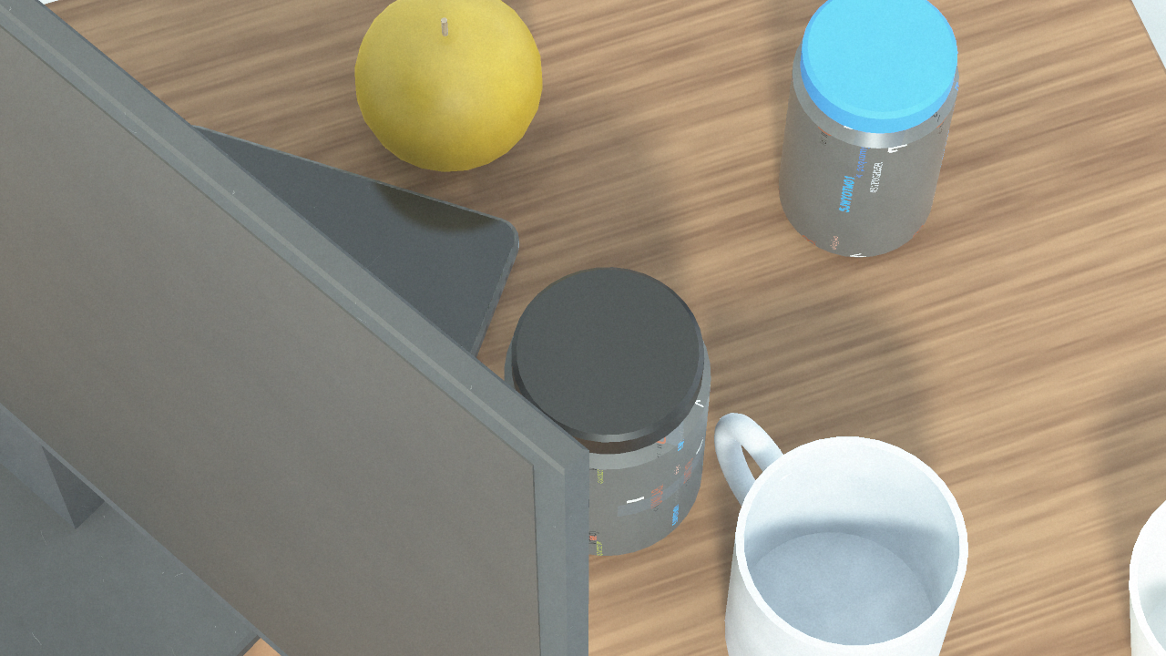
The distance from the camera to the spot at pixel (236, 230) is 26.9 inches.
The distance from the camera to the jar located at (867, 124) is 44.6 inches.
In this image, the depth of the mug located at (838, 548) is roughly 46.3 inches.
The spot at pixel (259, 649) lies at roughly 45.7 inches from the camera.
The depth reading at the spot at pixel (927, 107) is 44.6 inches.
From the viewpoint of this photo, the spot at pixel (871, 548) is 46.2 inches away.
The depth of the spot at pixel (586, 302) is 43.3 inches.
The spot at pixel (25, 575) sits 45.8 inches from the camera.
